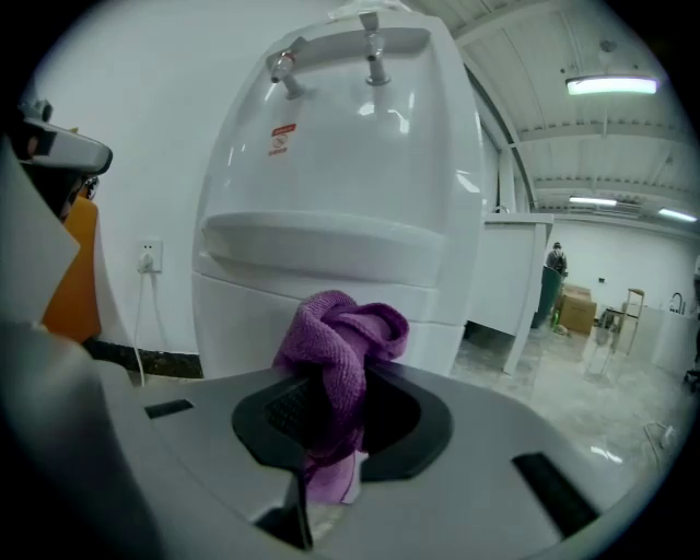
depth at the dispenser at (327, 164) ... 14.4 centimeters.
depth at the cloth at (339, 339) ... 8.7 centimeters.
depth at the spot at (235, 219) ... 9.6 centimeters.
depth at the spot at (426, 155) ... 11.8 centimeters.
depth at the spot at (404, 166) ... 12.7 centimeters.
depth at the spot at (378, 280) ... 10.6 centimeters.
